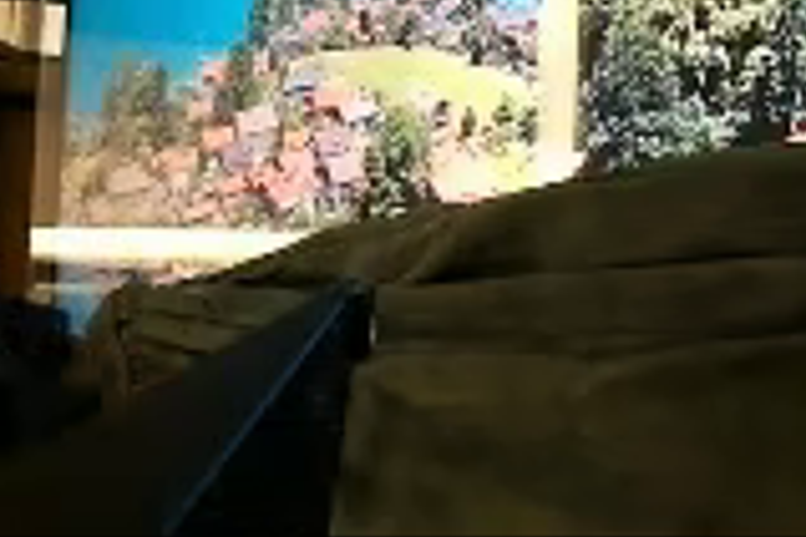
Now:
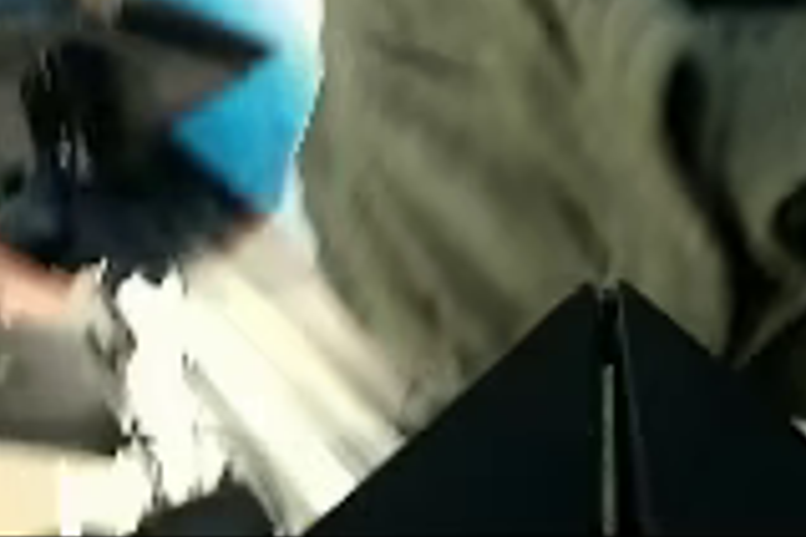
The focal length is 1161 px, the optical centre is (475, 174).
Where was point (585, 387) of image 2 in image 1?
on the gripper
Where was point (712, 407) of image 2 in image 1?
on the gripper
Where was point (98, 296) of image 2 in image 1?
out of view
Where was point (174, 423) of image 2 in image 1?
out of view
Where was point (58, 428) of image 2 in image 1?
out of view
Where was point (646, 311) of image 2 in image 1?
on the gripper
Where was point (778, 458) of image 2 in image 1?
on the gripper
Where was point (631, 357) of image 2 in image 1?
on the gripper
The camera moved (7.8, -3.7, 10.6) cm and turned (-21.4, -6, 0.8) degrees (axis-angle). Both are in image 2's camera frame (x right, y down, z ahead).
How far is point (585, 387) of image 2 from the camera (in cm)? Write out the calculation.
Same point in image 1: it moves with the camera, so can't triangulate
Depth ≈ 13.0 cm
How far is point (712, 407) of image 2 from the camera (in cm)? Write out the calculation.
Same point in image 1: it moves with the camera, so can't triangulate
Depth ≈ 12.3 cm
